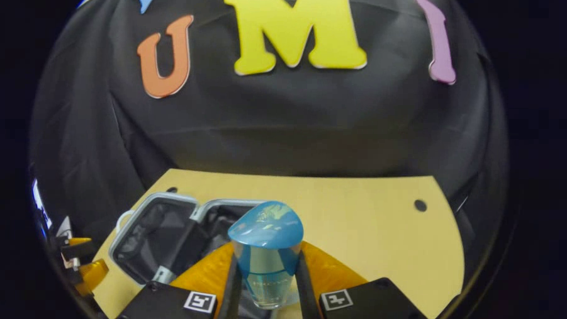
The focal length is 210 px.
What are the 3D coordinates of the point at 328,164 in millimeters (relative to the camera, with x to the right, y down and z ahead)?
(155, 20, 661)

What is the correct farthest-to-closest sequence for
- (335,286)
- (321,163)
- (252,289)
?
(321,163) > (252,289) > (335,286)

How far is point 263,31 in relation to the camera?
466 millimetres

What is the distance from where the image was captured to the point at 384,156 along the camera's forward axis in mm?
600

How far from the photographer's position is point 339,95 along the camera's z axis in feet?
1.720

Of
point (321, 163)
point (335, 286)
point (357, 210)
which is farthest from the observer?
point (321, 163)

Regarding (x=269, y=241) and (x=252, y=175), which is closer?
(x=269, y=241)

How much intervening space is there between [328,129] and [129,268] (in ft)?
2.317

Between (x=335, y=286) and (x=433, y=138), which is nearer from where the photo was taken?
(x=335, y=286)

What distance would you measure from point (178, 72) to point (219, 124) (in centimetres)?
28.6

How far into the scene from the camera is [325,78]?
0.510 metres

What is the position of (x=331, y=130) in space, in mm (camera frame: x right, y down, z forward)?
(148, -100, 590)

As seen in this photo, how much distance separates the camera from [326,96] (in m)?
0.536

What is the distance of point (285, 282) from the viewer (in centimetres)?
10.8

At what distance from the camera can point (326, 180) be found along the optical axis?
0.644 meters

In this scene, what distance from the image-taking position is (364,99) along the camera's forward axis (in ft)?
1.672

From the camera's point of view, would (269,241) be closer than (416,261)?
Yes

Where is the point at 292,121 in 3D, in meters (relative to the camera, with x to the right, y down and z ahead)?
(0.028, -0.133, 0.593)

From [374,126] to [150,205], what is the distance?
2.372ft

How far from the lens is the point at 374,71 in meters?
0.456

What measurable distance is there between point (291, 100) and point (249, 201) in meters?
0.345

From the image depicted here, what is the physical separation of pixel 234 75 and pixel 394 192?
65.5 cm

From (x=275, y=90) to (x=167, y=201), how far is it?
1.633 ft
